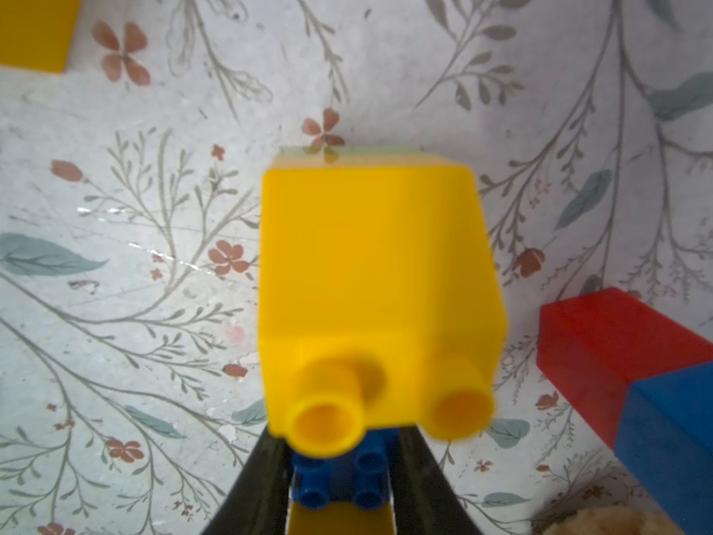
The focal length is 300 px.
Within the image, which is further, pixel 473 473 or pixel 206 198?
pixel 473 473

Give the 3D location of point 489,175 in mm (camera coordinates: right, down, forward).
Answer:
(44, -29, 102)

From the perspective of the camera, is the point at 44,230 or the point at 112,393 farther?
the point at 112,393

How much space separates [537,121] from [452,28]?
0.125 feet

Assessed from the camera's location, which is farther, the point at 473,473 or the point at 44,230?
the point at 473,473

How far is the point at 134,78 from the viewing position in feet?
0.250

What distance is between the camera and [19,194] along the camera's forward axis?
83 millimetres

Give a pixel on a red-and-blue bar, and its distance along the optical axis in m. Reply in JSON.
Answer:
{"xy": [639, 366], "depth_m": 0.099}

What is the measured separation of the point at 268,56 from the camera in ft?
0.259

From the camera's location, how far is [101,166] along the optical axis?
8.3 centimetres

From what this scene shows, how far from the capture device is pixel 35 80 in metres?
0.073

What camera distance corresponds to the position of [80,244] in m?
0.092

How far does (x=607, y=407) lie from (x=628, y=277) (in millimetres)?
53

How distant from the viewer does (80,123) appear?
7.8 cm

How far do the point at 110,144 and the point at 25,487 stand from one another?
0.527 feet

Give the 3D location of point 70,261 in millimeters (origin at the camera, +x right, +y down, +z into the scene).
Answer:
(-94, -2, 93)

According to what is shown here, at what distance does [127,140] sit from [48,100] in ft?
0.065

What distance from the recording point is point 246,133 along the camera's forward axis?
0.281 feet
